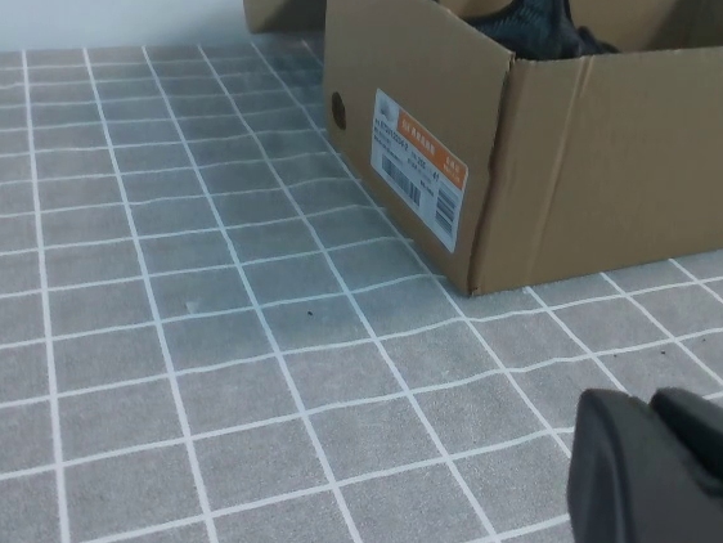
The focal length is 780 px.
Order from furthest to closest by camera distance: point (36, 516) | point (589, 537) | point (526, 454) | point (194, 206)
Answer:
point (194, 206)
point (526, 454)
point (36, 516)
point (589, 537)

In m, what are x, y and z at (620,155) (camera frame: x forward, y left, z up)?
(0.382, -0.124, 0.056)

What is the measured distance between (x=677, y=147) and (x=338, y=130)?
197 millimetres

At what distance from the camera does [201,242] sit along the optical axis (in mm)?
402

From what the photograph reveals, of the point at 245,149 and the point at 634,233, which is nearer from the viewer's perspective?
the point at 634,233

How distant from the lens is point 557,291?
16.18 inches

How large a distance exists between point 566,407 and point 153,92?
14.26 inches

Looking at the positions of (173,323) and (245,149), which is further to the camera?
(245,149)

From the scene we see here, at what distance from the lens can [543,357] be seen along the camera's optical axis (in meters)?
0.363

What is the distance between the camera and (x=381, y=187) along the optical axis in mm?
450

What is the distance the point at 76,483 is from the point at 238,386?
74 millimetres

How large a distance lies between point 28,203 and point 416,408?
23.9cm

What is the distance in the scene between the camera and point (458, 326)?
0.375 meters

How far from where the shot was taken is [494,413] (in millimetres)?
329

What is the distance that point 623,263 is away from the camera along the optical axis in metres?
0.433

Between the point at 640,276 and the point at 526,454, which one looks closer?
the point at 526,454

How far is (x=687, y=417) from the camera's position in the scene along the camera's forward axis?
0.329ft

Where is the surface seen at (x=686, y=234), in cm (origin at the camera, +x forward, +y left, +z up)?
(44.0, -17.9, 2.0)

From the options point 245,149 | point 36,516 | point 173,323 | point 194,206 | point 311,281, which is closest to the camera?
point 36,516

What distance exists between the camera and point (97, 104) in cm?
52.2

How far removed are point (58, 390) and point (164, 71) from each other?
0.331 metres

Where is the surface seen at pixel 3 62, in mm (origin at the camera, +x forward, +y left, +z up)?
(570, 260, 152)

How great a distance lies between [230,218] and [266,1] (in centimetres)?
21.4
